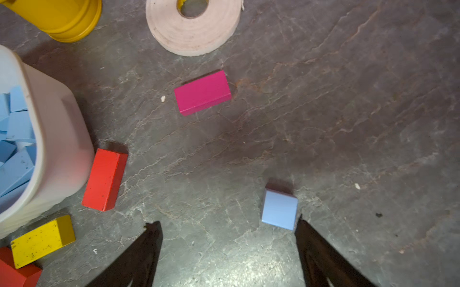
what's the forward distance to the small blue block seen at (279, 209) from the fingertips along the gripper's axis Estimated 49 millimetres.
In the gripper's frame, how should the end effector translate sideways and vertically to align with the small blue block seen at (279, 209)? Move 49 millimetres to the right and 37 millimetres down.
